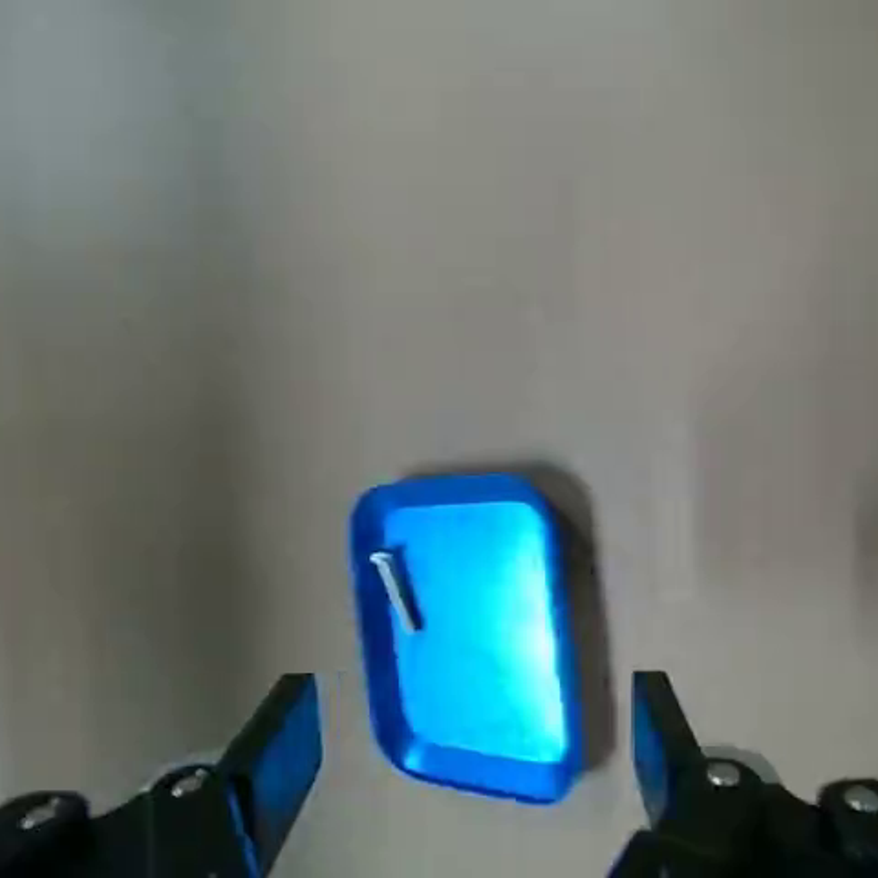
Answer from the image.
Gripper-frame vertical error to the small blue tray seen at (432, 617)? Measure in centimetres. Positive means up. -2.1
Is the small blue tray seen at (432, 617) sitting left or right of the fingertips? left
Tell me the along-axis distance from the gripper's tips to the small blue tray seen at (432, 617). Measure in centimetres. 10.0
